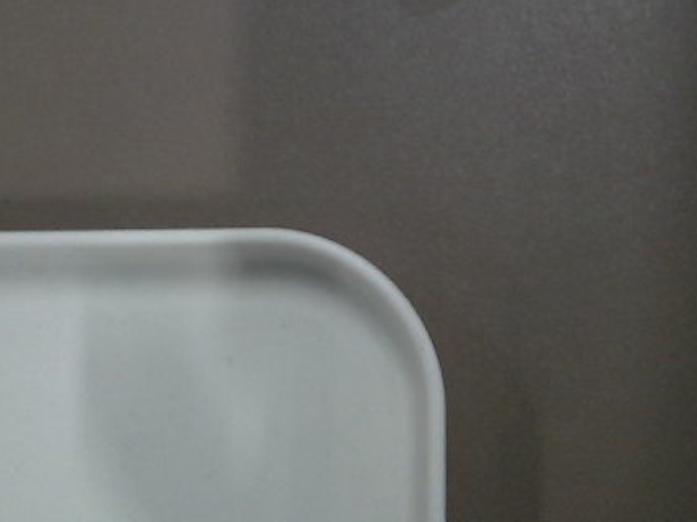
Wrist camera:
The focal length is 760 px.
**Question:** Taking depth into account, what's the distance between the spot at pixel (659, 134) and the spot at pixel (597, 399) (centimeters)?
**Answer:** Around 5.5 centimetres.

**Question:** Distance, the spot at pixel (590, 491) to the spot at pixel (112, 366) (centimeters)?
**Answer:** Around 10.5 centimetres.

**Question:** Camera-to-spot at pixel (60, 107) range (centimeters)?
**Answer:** Around 17.2 centimetres.

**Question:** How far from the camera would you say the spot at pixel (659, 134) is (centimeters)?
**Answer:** Around 15.5 centimetres.

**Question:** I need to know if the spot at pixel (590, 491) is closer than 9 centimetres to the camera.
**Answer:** Nope.

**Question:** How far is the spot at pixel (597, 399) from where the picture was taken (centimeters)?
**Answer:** Around 15.6 centimetres.

